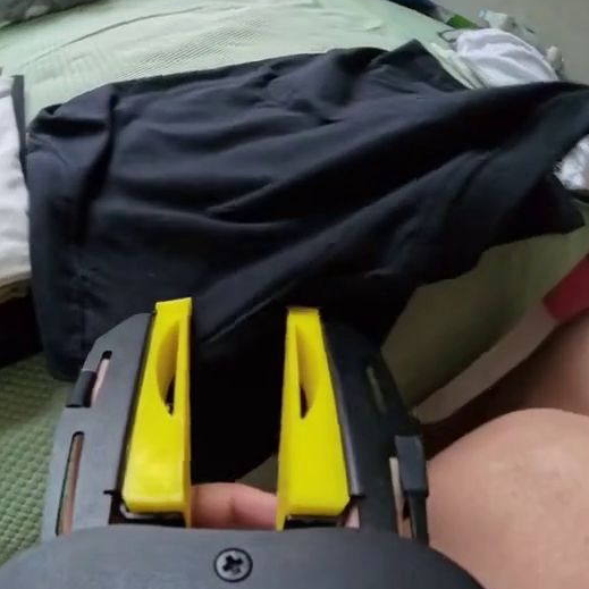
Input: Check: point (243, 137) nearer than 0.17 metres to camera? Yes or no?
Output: No
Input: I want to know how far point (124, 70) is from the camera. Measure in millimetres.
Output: 335 millimetres
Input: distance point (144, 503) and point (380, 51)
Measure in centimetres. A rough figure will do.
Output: 59 centimetres
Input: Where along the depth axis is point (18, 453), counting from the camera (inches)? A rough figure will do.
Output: 5 inches
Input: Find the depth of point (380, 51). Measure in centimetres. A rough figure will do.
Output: 42 centimetres
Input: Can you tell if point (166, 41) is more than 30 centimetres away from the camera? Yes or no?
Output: Yes
